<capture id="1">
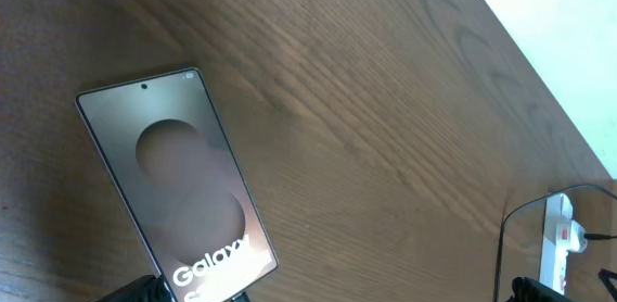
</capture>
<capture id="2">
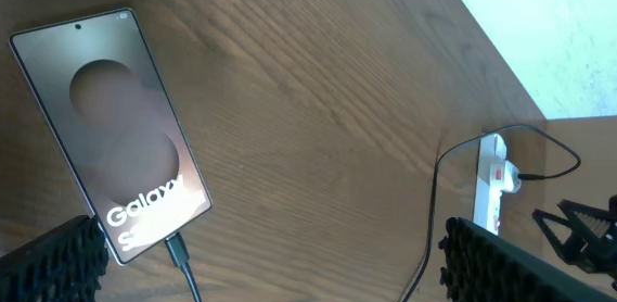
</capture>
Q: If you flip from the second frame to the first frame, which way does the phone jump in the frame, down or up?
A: down
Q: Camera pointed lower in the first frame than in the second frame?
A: no
